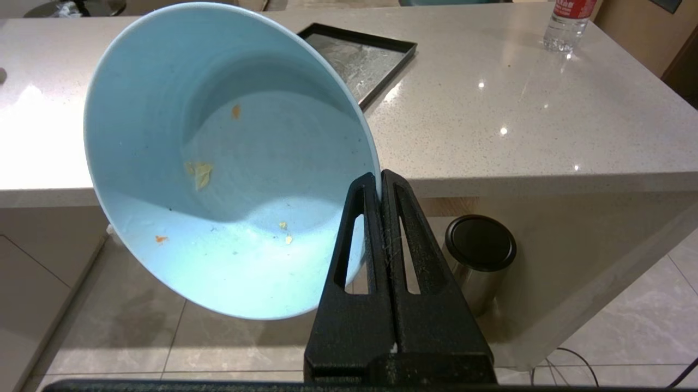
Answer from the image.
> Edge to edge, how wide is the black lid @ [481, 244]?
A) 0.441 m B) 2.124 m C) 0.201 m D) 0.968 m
C
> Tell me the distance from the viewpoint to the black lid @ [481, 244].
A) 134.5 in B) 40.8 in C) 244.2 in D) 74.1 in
B
